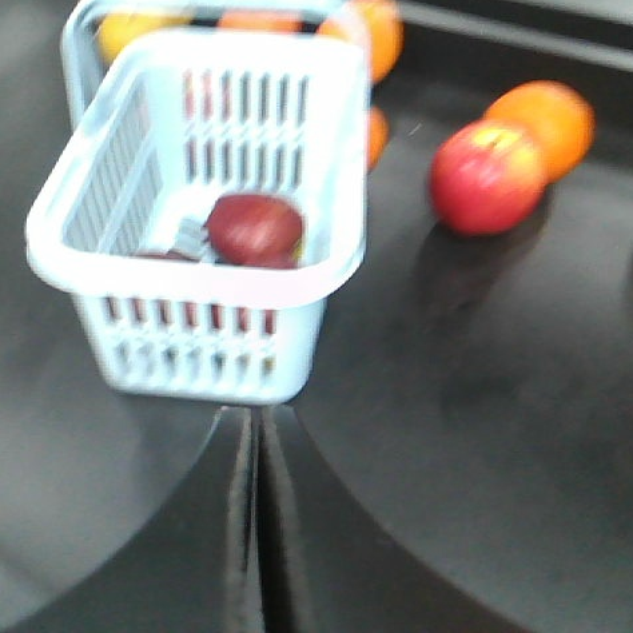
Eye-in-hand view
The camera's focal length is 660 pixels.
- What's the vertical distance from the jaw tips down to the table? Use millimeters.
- 299 millimeters
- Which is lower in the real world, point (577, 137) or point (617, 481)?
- point (617, 481)
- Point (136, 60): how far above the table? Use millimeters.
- 153 millimeters
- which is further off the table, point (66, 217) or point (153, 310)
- point (66, 217)
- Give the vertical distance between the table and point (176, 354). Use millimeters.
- 54 millimeters
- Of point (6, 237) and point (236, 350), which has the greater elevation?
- point (236, 350)
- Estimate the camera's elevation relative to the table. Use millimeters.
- 407 millimeters
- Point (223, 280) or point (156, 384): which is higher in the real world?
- point (223, 280)
